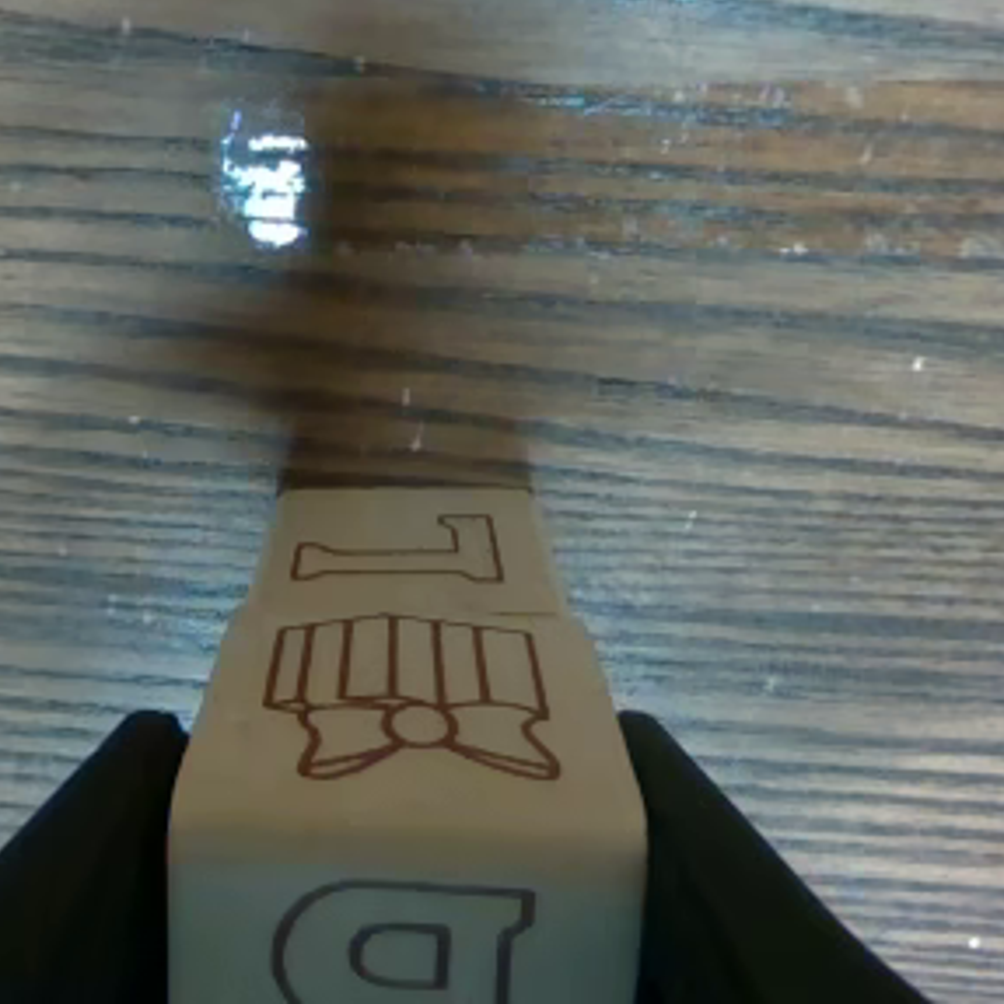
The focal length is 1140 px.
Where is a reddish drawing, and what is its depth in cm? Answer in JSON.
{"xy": [397, 683], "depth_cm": 8.9}
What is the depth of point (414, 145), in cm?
11.8
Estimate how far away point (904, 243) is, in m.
0.12
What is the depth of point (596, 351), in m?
0.12
